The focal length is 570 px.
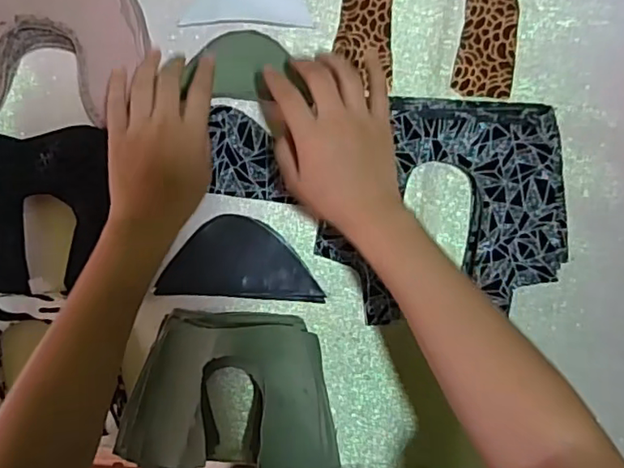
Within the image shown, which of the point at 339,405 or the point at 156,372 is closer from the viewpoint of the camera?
the point at 156,372

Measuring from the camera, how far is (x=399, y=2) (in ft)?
1.635

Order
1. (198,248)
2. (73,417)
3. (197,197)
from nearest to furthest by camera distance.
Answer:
1. (73,417)
2. (197,197)
3. (198,248)

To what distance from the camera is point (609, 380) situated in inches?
20.68

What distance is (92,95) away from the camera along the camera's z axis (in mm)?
458

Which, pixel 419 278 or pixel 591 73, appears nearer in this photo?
pixel 419 278

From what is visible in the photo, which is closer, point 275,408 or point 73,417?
point 73,417

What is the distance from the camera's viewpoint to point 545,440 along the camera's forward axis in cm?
34.6

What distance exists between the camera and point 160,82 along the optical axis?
422 millimetres

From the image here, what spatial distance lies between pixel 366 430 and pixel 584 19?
1.260ft

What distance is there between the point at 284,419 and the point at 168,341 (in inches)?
4.58

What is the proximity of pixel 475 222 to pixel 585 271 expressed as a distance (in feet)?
0.340

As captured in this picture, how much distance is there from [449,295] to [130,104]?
0.261m

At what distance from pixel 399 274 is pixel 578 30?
0.865ft

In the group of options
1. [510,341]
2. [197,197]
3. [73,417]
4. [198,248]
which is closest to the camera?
[73,417]

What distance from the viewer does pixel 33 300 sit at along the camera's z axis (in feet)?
1.561

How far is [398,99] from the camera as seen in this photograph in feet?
1.618

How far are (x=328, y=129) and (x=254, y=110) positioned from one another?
0.094m

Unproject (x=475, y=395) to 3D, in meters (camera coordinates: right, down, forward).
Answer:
(0.102, 0.104, 0.374)

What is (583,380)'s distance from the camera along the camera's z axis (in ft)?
1.717

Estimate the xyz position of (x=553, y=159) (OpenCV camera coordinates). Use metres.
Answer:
(0.191, -0.057, 0.499)

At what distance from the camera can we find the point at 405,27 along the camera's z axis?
50.0cm

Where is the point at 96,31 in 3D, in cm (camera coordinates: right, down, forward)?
(-17.6, -16.3, 45.7)
